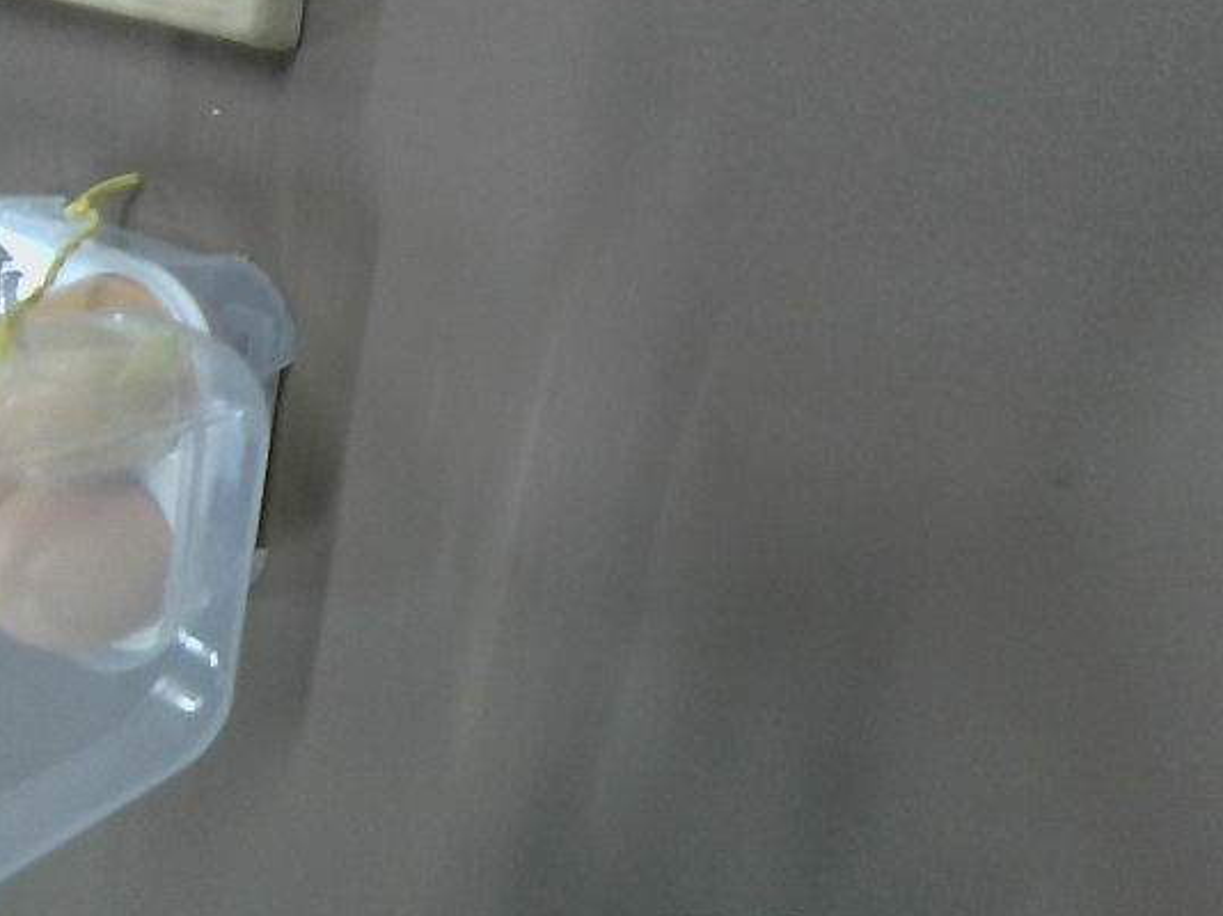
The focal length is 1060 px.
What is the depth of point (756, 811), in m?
0.251
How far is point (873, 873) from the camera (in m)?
0.244
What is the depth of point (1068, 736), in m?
0.223
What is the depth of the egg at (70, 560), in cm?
23.8
